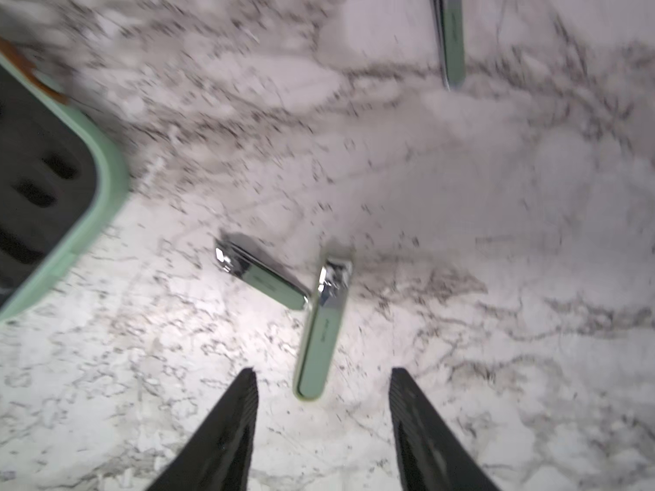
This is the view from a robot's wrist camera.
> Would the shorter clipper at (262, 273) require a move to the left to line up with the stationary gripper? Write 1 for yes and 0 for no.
0
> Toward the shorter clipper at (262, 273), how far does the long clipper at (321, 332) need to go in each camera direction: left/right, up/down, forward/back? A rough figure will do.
3 cm to the left / 3 cm up / 1 cm back
